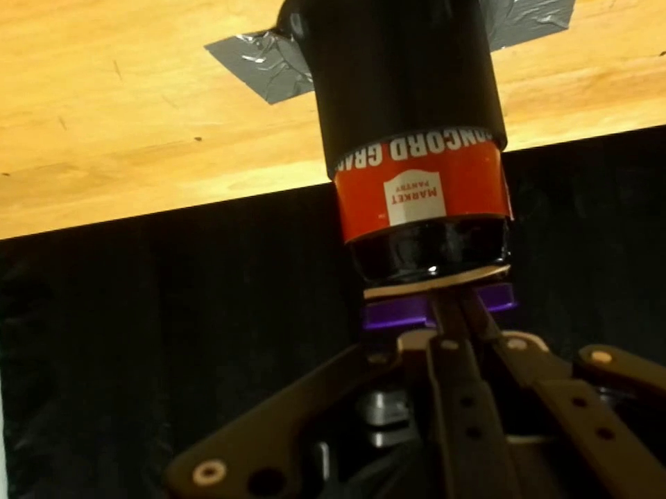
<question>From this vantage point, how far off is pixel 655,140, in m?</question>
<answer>0.673 metres</answer>
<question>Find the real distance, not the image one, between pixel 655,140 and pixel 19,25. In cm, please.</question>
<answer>73.4 centimetres</answer>
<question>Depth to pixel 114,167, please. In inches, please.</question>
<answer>14.5 inches</answer>
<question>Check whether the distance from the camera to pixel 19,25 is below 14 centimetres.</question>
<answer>no</answer>
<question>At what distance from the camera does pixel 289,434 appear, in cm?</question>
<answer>9.5 centimetres</answer>
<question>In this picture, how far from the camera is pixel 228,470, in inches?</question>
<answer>3.4 inches</answer>
